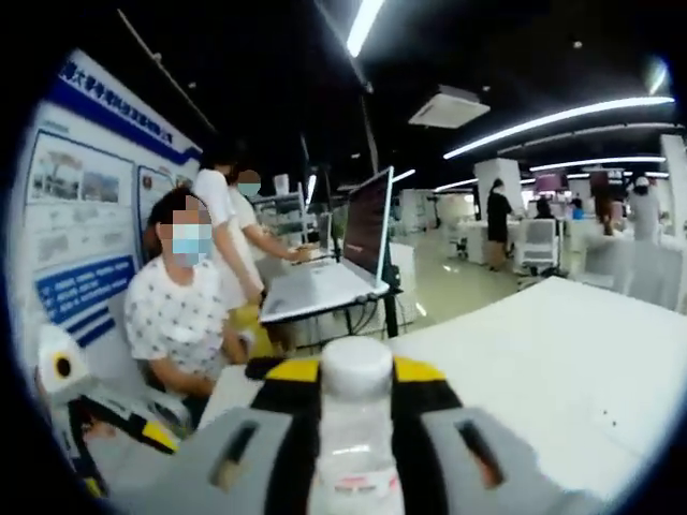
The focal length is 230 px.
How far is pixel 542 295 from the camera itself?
0.550 m

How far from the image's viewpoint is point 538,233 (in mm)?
1902

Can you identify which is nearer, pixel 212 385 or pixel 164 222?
pixel 164 222

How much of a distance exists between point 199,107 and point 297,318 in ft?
10.224

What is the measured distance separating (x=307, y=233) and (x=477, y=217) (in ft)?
13.965

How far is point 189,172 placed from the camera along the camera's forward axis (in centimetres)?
210.9

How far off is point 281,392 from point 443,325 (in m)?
0.547

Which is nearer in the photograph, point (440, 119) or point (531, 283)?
point (531, 283)

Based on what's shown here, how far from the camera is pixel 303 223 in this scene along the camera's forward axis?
4.895m

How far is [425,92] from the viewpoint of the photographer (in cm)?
215.2

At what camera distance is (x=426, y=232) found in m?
5.461

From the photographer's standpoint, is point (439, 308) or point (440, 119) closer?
point (439, 308)

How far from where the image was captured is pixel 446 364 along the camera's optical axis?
38.3 centimetres

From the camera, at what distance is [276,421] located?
56 mm

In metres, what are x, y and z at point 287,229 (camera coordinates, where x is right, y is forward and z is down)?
(-1.495, 4.857, -0.699)

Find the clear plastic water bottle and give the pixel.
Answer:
(356, 429)

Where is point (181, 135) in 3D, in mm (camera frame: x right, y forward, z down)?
(-2120, 1831, -1538)

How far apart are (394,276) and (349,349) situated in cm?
49.7
